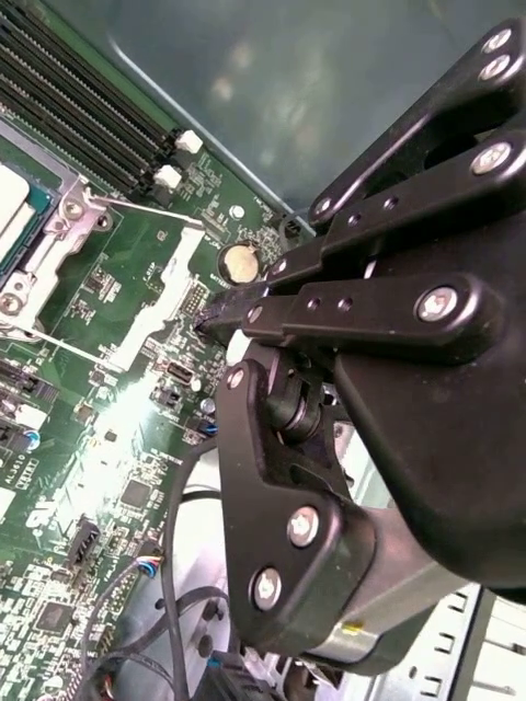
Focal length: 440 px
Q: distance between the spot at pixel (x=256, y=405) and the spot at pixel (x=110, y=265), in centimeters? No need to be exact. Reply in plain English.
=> Just about 12 cm.
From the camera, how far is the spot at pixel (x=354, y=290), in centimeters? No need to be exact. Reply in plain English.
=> Approximately 9 cm.
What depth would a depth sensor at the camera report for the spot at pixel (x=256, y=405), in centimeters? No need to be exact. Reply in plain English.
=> Depth: 11 cm.
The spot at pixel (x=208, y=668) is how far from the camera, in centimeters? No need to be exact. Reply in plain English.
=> Depth: 17 cm.
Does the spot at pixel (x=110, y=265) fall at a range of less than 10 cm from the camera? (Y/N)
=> N
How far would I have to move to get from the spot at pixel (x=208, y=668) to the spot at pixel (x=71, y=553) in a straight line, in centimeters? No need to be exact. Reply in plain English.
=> They're about 7 cm apart.
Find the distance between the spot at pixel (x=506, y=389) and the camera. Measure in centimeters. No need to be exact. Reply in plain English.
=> Maybe 6 cm.
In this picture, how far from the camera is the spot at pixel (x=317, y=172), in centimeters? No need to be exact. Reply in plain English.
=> The depth is 20 cm.
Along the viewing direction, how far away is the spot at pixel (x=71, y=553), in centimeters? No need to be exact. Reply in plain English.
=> I'd estimate 18 cm.
